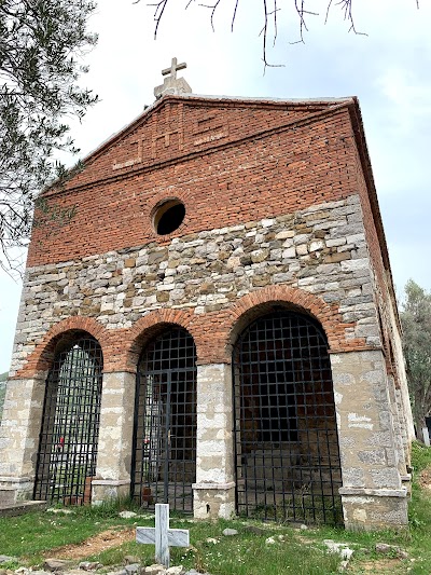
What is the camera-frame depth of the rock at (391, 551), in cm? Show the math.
Opposite edges: (374, 546), (407, 554)
Physical size across the line of sight ≈ 39.3 cm
Size in the image = sqrt((407 - 374)^2 + (554 - 546)^2) = 34 px
Focal length ≈ 420 px
Depth = focal length * physical size / size in the image = 420 * 39.3 / 34 = 485.5 cm
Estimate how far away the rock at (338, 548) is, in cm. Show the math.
Opposite edges: (323, 542), (352, 555)
Physical size across the line of sight ≈ 38.1 cm
Size in the image = sqrt((352 - 323)^2 + (555 - 542)^2) = 32 px
Depth = focal length * physical size / size in the image = 420 * 38.1 / 32 = 500.1 cm
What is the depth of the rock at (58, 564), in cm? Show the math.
Opposite edges: (43, 563), (68, 567)
Physical size across the line of sight ≈ 28.6 cm
Size in the image = sqrt((68 - 43)^2 + (567 - 563)^2) = 25 px
Depth = focal length * physical size / size in the image = 420 * 28.6 / 25 = 480.5 cm
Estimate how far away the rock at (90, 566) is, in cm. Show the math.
Opposite edges: (78, 566), (102, 566)
Physical size across the line of sight ≈ 26.0 cm
Size in the image = 102 - 78 = 24 px
Depth = focal length * physical size / size in the image = 420 * 26.0 / 24 = 455.0 cm
